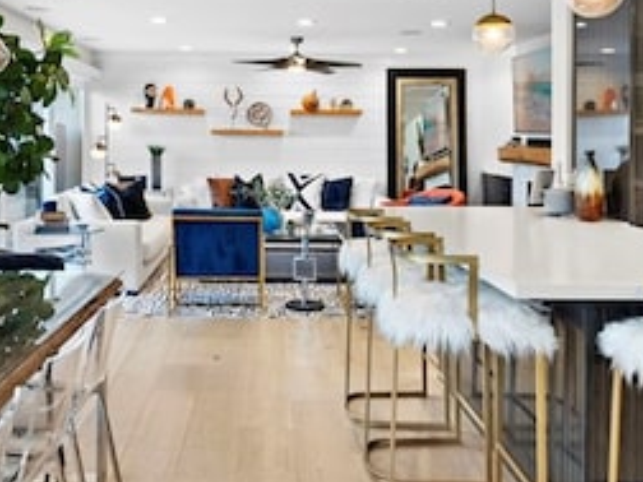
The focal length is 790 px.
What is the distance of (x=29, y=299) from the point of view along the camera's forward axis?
2556 mm

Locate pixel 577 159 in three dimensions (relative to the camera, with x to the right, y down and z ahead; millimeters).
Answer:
(1323, -441, 4178)

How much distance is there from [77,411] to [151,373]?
226cm

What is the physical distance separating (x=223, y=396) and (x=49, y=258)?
3.77 feet

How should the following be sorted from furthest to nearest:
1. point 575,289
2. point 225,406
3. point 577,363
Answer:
point 225,406 > point 577,363 > point 575,289

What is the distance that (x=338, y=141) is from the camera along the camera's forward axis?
32.8ft

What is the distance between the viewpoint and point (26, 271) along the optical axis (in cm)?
329

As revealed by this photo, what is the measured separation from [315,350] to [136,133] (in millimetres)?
5529

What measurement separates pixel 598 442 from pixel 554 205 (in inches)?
66.9

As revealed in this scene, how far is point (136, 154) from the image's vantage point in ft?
31.8

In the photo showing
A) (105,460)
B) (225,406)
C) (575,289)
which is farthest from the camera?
(225,406)

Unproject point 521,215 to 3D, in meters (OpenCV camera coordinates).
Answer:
(1.02, -0.15, 4.17)

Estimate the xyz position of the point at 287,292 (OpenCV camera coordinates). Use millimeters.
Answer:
(-312, 412, 6839)

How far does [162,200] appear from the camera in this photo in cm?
866

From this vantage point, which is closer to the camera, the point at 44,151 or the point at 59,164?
the point at 44,151

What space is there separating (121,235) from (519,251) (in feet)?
14.0

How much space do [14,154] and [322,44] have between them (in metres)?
5.70

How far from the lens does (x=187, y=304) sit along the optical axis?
630 centimetres

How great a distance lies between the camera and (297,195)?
9516 millimetres

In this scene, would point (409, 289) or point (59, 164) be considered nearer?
point (409, 289)

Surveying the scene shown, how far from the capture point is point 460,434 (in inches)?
146

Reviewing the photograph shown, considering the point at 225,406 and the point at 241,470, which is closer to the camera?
the point at 241,470

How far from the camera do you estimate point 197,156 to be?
9.81 metres
